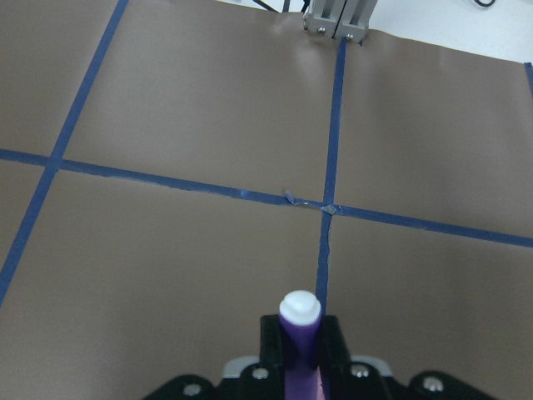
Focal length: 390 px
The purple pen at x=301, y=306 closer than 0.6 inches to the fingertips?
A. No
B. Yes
A
